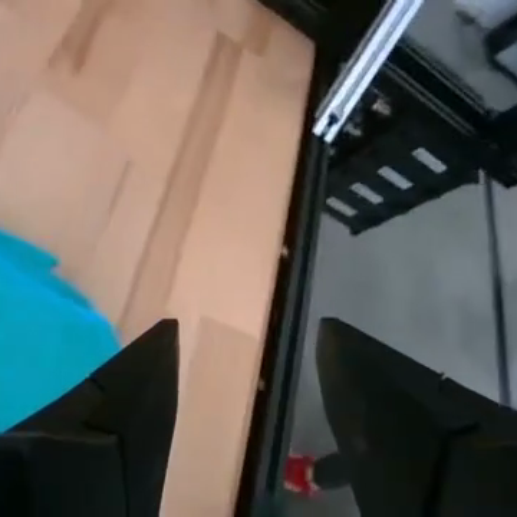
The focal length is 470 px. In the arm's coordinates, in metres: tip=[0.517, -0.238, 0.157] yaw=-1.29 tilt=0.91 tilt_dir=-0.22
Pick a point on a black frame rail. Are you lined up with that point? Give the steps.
Black frame rail: at (293, 287)
Spot straight below the gripper: (66, 408)
Gap right in the image ≈ 0.140 m
Gap up in the image ≈ 0.086 m
Image right, in the arm's axes = (cos(yaw), sin(yaw)) = (cos(-1.29), sin(-1.29)) = (0.277, -0.961)
Image up, in the arm's axes = (-sin(yaw), cos(yaw)) = (0.961, 0.277)
Move = gap right × image right + gap up × image up = 0.140 × (0.277, -0.961) + 0.086 × (0.961, 0.277) = (0.121, -0.111) m
New position = tip + move = (0.517, -0.238) + (0.121, -0.111) = (0.638, -0.349) m
Length of the move = √(0.121² + (-0.111)²) = 0.164 m
Lined up (within 0.02 m)? 0.164 ≥ 0.02, so no
